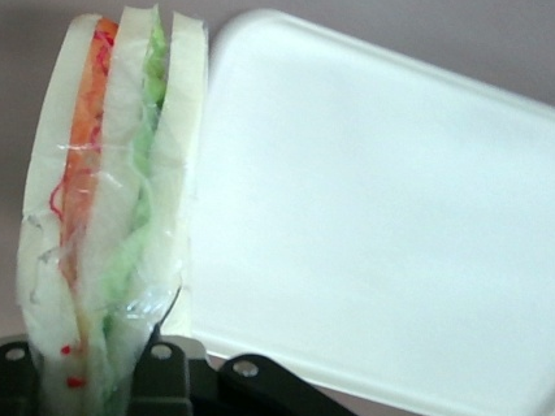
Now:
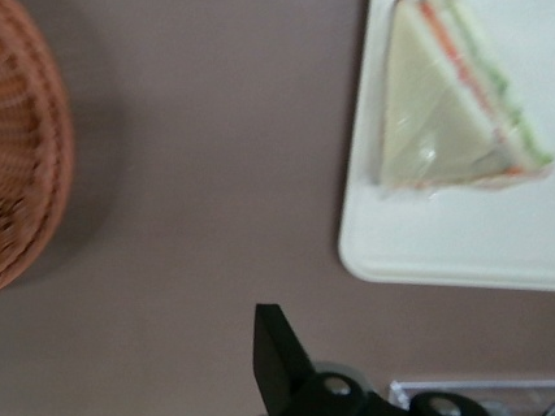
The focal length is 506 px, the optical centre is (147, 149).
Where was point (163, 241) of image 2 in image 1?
out of view
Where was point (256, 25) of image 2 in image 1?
hidden
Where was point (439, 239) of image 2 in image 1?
[231, 313]
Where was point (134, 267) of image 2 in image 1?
out of view
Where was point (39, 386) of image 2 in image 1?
out of view
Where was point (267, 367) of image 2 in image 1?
on the gripper
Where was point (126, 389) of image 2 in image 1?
out of view
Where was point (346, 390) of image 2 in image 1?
on the gripper
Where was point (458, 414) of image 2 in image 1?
on the gripper
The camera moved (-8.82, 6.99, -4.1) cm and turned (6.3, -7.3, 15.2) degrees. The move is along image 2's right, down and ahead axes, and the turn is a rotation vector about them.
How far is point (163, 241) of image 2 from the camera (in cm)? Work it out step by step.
Same point in image 1: out of view, so can't triangulate
Estimated depth ≈ 43.6 cm
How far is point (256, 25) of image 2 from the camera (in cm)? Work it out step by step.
Same point in image 1: hidden, so can't triangulate
Estimated depth ≈ 38.4 cm
